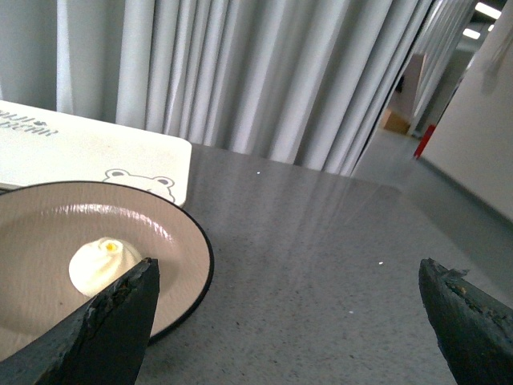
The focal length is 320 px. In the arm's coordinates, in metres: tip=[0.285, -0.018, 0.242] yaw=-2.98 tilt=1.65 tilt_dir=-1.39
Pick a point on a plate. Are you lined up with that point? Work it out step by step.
Plate: at (49, 220)
Spot straight below the gripper: below the picture
Gap right in the picture ~ -0.191 m
Gap up in the picture ~ 0.192 m
Picture right, in the arm's axes = (cos(yaw), sin(yaw)) = (cos(-2.98), sin(-2.98)) = (-0.987, -0.161)
Picture up, in the arm's axes = (-sin(yaw), cos(yaw)) = (0.161, -0.987)
Move = gap right * picture right + gap up * picture up = -0.191 * (-0.987, -0.161) + 0.192 * (0.161, -0.987) = (0.219, -0.159) m
Goal = tip + move = (0.285, -0.018) + (0.219, -0.159) = (0.504, -0.177) m
Distance to move = sqrt(0.219**2 + (-0.159)**2) = 0.271 m
Lined up (within 0.02 m)? 0.271 >= 0.02, so no
